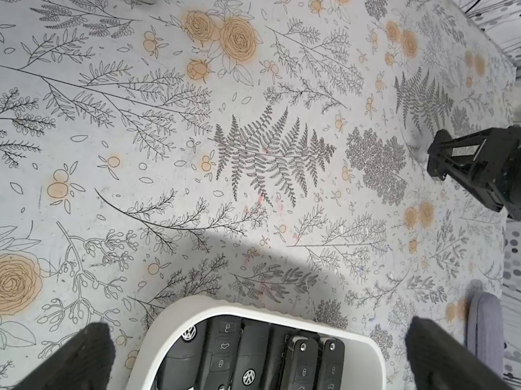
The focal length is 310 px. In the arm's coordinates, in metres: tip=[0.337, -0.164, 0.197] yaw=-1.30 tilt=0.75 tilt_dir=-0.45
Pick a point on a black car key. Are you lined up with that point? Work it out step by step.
Black car key: at (254, 338)
Spot straight below the gripper: (136, 240)
Offset right in the image ≈ 0.103 m
Offset up in the image ≈ -0.092 m
Image right, in the arm's axes = (cos(yaw), sin(yaw)) = (cos(-1.30), sin(-1.30)) = (0.267, -0.964)
Image up, in the arm's axes = (-sin(yaw), cos(yaw)) = (0.964, 0.267)
Move = offset right × image right + offset up × image up = 0.103 × (0.267, -0.964) + (-0.092) × (0.964, 0.267) = (-0.061, -0.124) m
New position = tip + move = (0.337, -0.164) + (-0.061, -0.124) = (0.276, -0.288) m
Distance to move = √((-0.061)² + (-0.124)²) = 0.138 m
Lined up (within 0.02 m)? 0.138 ≥ 0.02, so no
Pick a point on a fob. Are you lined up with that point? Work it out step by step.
Fob: at (327, 388)
Spot straight below the gripper: (136, 240)
Offset right in the image ≈ 0.177 m
Offset up in the image ≈ -0.148 m
Image right, in the arm's axes = (cos(yaw), sin(yaw)) = (cos(-1.30), sin(-1.30)) = (0.267, -0.964)
Image up, in the arm's axes = (-sin(yaw), cos(yaw)) = (0.964, 0.267)
Move = offset right × image right + offset up × image up = 0.177 × (0.267, -0.964) + (-0.148) × (0.964, 0.267) = (-0.095, -0.210) m
New position = tip + move = (0.337, -0.164) + (-0.095, -0.210) = (0.242, -0.374) m
Distance to move = √((-0.095)² + (-0.210)²) = 0.230 m
Lined up (within 0.02 m)? 0.230 ≥ 0.02, so no
